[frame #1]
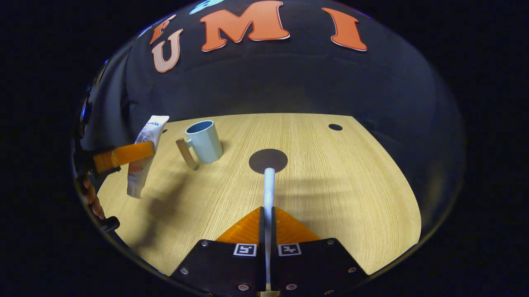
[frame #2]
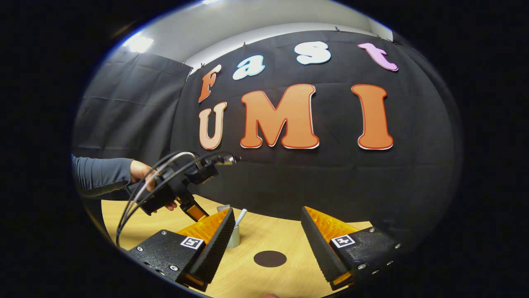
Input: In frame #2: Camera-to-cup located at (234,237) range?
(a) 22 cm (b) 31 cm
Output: b
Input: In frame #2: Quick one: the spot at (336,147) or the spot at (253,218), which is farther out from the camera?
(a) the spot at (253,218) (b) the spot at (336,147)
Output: a
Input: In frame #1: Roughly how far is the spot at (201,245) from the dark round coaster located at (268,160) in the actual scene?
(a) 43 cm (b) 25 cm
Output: b
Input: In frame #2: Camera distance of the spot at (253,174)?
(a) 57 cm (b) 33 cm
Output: a
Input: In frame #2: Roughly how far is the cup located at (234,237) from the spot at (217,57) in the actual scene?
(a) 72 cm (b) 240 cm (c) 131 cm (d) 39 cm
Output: c
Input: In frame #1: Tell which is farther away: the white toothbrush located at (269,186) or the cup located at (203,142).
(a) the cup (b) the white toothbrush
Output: a
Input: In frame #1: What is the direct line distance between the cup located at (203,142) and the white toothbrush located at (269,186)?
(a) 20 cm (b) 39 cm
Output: a
